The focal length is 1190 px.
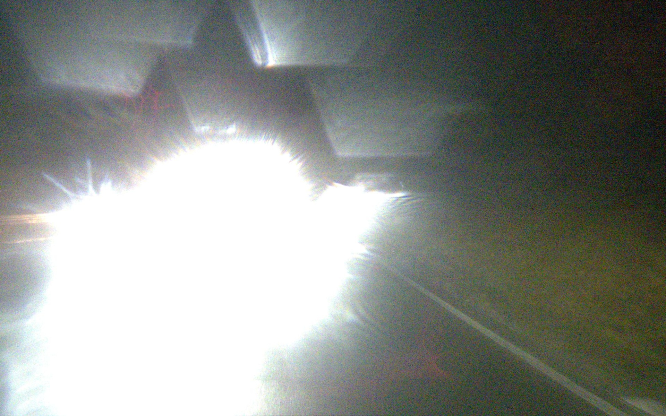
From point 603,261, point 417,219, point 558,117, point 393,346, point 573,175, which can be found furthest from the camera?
point 417,219

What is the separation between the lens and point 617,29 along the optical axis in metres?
20.2

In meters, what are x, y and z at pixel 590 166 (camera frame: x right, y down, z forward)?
(6.01, -0.85, 27.56)

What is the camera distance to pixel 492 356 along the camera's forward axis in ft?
37.8

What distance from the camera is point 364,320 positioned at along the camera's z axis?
14742 mm

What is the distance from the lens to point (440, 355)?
1152cm

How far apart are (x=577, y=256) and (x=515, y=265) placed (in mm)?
2946

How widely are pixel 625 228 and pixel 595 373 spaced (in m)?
10.0

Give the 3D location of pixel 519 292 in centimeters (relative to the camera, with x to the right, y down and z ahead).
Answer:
(290, 136, 1829)

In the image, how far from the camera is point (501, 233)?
92.9 ft

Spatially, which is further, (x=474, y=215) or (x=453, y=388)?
(x=474, y=215)

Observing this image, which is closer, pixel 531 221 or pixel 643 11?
pixel 643 11

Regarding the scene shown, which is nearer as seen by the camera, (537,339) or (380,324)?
(537,339)

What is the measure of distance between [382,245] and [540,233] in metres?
11.0

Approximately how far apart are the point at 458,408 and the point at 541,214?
19788mm

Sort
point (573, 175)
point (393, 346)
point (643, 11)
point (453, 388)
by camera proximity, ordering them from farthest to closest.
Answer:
1. point (573, 175)
2. point (643, 11)
3. point (393, 346)
4. point (453, 388)

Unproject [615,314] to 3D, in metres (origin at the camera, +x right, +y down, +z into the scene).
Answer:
(3.40, 1.31, 14.16)

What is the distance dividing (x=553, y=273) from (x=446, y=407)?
1142 centimetres

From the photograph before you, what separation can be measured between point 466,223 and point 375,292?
18.3 m

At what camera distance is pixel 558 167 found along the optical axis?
31753mm

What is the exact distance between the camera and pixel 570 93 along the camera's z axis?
1288 inches

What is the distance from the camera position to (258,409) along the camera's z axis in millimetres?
8657

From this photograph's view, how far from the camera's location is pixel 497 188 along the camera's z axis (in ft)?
119
